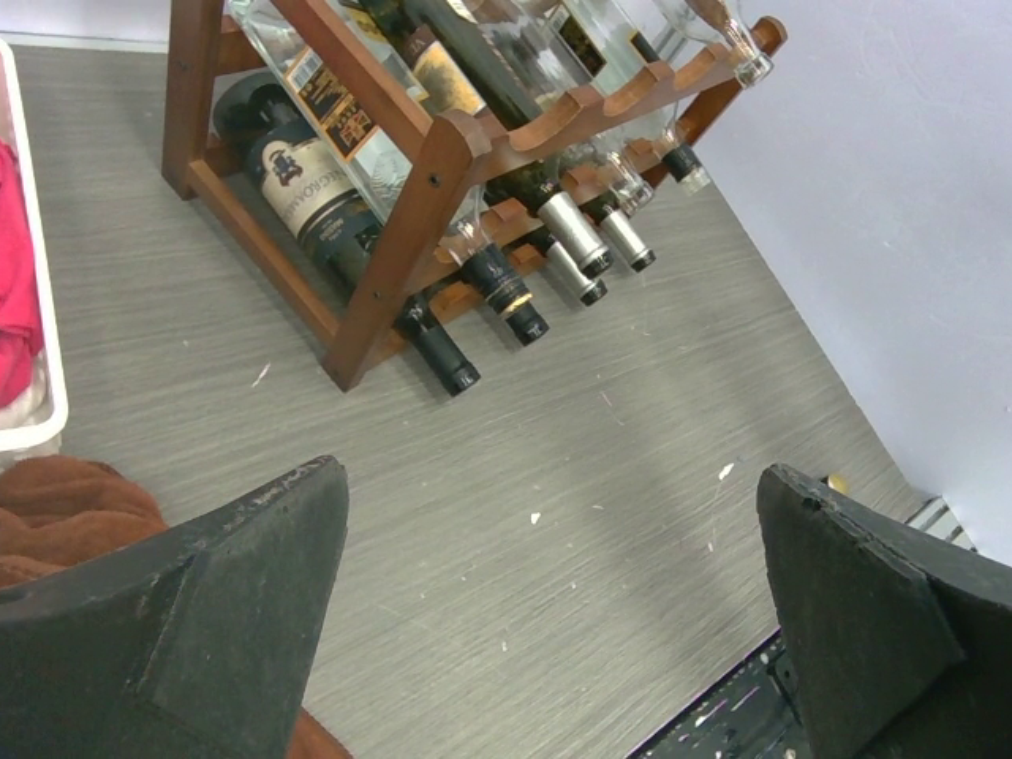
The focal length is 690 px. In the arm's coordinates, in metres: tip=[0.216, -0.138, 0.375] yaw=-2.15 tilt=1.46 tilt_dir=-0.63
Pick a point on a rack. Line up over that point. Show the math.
Rack: pixel (460, 149)
Going straight down, the gripper lands at: (280, 695)
Offset right in the image ≈ -0.002 m
Offset up in the image ≈ 0.215 m
Image right, in the arm's axes = (cos(yaw), sin(yaw)) = (cos(-2.15), sin(-2.15)) = (-0.547, -0.837)
Image up, in the arm's axes = (-sin(yaw), cos(yaw)) = (0.837, -0.547)
Move = offset right · image right + offset up · image up = -0.002 · (-0.547, -0.837) + 0.215 · (0.837, -0.547) = (0.181, -0.116) m
Goal = tip + move = (0.216, -0.138) + (0.181, -0.116) = (0.397, -0.254) m
Length of the move = √(0.181² + (-0.116)²) = 0.215 m
Lined up before the move (within 0.02 m)? 0.215 ≥ 0.02, so no
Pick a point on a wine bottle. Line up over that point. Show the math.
Wine bottle: pixel (298, 177)
Going straight down, the gripper lands at: (280, 695)
Offset right in the image ≈ -0.075 m, after correcting for the viewing angle (in raw pixels, the point is right of the landing spot)
Offset up in the image ≈ 0.342 m
Image right, in the arm's axes = (cos(yaw), sin(yaw)) = (cos(-2.15), sin(-2.15)) = (-0.547, -0.837)
Image up, in the arm's axes = (-sin(yaw), cos(yaw)) = (0.837, -0.547)
Move = offset right · image right + offset up · image up = -0.075 · (-0.547, -0.837) + 0.342 · (0.837, -0.547) = (0.327, -0.124) m
Goal = tip + move = (0.216, -0.138) + (0.327, -0.124) = (0.543, -0.262) m
Length of the move = √(0.327² + (-0.124)²) = 0.350 m
Lined up before the move (within 0.02 m)? 0.350 ≥ 0.02, so no
